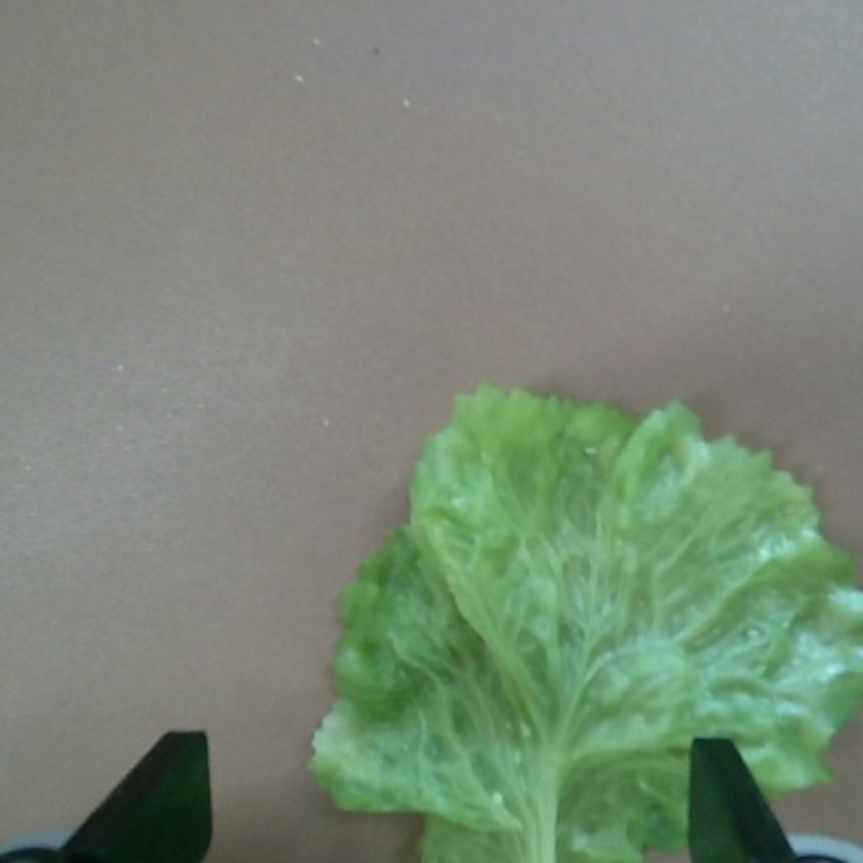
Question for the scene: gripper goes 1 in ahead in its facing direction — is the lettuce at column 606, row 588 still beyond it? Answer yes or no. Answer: no
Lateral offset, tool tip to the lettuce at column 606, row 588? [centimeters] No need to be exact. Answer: right 3
